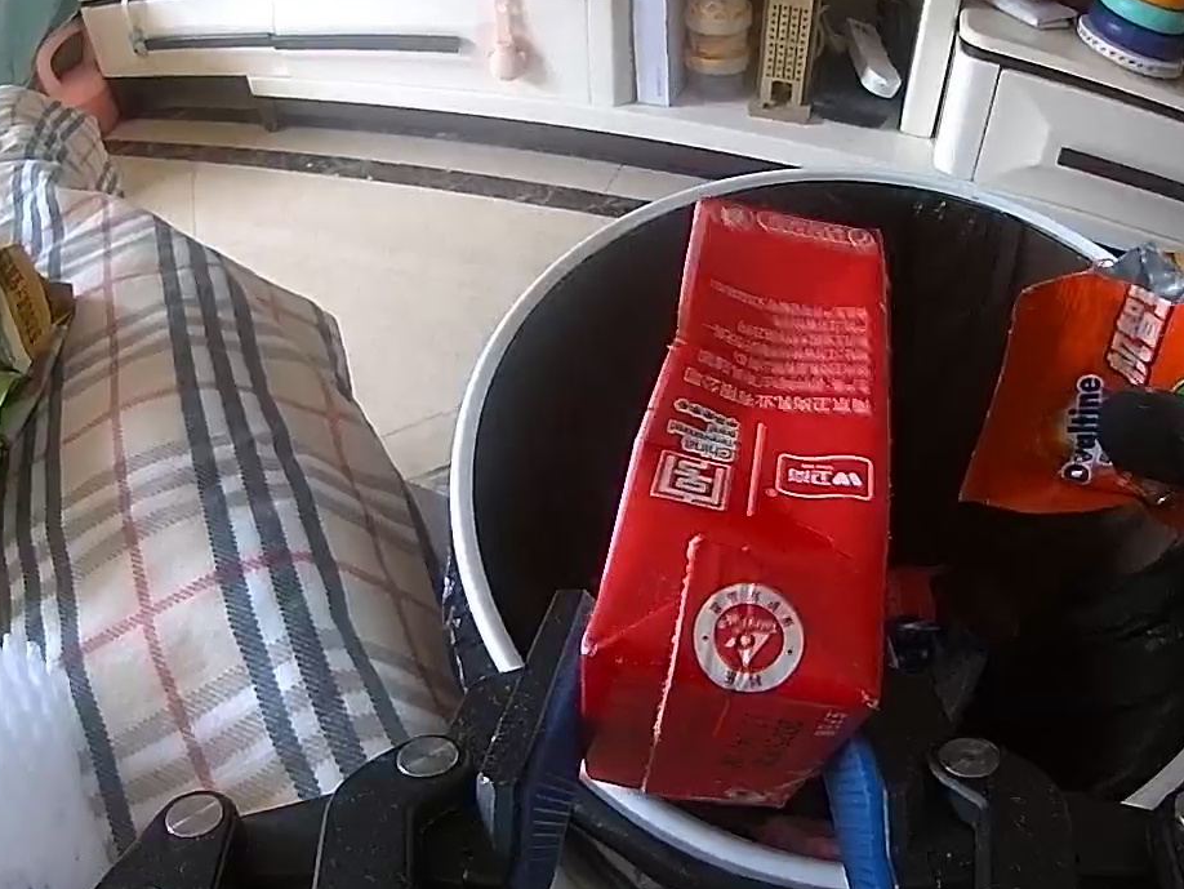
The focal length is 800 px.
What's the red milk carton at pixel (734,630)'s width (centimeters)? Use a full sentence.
The estimated width of the red milk carton at pixel (734,630) is 3cm.

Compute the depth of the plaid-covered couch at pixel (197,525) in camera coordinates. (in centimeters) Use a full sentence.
The plaid-covered couch at pixel (197,525) is at a depth of 17cm.

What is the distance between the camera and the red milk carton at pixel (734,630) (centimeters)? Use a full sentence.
Along the camera's viewing axis, the red milk carton at pixel (734,630) is 8cm out.

